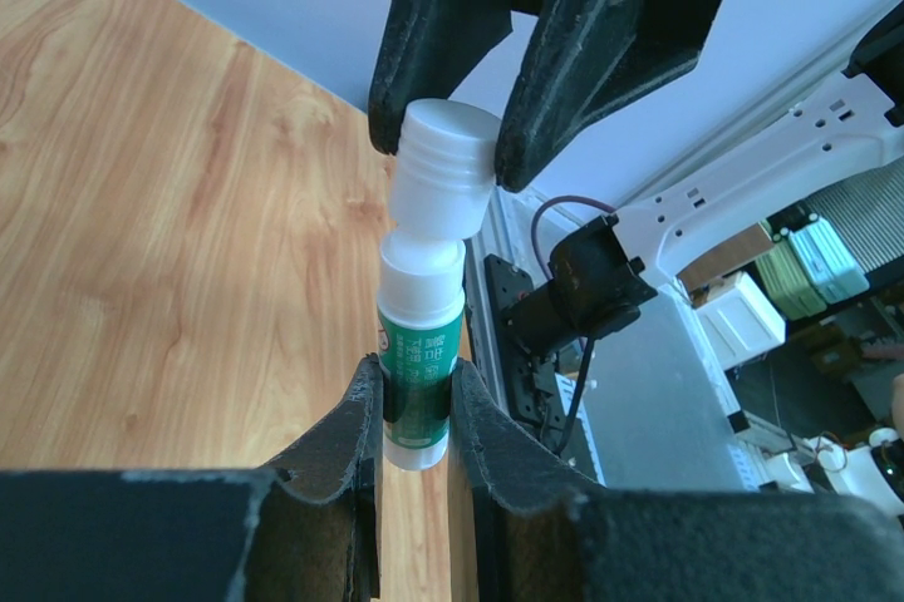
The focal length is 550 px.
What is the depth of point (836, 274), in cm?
375.1
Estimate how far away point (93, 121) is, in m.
0.366
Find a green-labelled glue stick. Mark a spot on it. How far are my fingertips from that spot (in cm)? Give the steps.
Where the fingertips would meet: pixel (421, 369), depth: about 14.9 cm
Green-labelled glue stick: pixel (445, 168), depth: about 9.4 cm
Forward = object depth - fingertip depth = 9.4 - 14.9 = -5.5 cm
Right of the fingertips: about 0.5 cm
Down from the fingertips: about -4.1 cm
Straight-line distance = sqrt(forward^2 + right^2 + down^2) = sqrt((-5.5)^2 + 0.5^2 + (-4.1)^2) = 6.9 cm
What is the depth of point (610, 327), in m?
0.483
